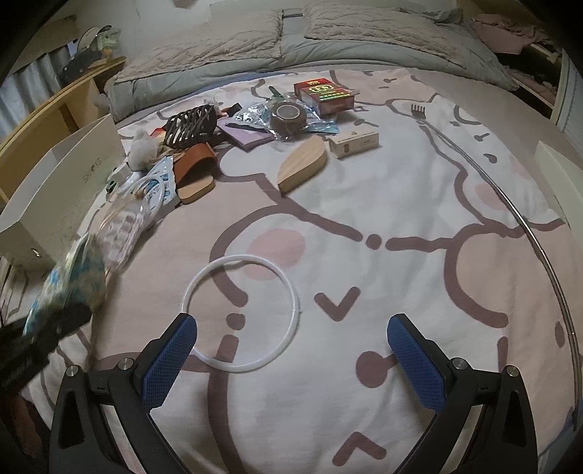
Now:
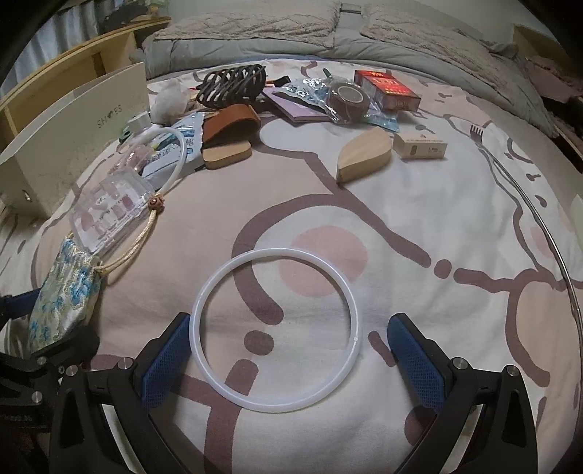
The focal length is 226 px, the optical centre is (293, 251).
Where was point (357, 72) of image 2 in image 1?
[295, 85]
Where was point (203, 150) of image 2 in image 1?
[177, 190]
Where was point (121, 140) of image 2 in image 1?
[108, 190]
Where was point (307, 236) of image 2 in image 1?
[260, 240]
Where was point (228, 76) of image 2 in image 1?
[186, 117]
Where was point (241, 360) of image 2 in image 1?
[225, 336]
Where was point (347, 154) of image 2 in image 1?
[284, 169]
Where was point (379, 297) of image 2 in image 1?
[317, 273]
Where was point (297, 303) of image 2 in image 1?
[257, 289]
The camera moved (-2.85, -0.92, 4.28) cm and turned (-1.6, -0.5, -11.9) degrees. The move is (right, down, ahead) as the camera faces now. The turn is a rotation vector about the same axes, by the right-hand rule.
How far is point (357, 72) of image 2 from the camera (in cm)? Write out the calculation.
Same point in image 1: (295, 85)
Lens distortion: too large to triangulate
Estimated depth ≈ 22.5 cm
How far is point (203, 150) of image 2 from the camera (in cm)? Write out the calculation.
Same point in image 1: (177, 190)
Lens distortion: too large to triangulate
Estimated depth ≈ 16.6 cm
